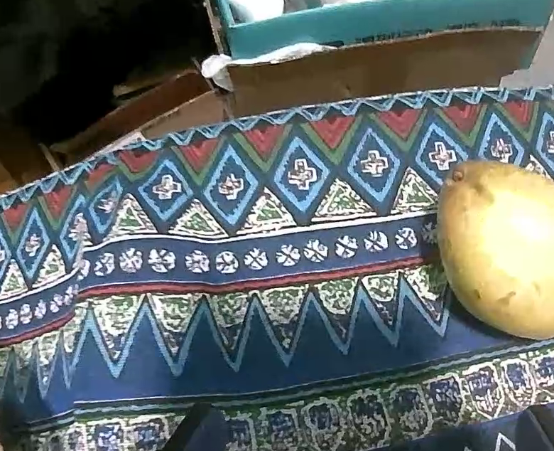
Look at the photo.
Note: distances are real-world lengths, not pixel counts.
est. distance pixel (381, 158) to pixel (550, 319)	0.116 m.
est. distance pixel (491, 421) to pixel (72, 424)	0.180 m.
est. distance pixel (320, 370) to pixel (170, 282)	0.076 m.
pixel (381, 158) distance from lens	0.217 m.
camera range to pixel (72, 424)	0.156 m.
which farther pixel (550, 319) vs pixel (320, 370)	Pixel (320, 370).
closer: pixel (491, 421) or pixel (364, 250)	Pixel (491, 421).
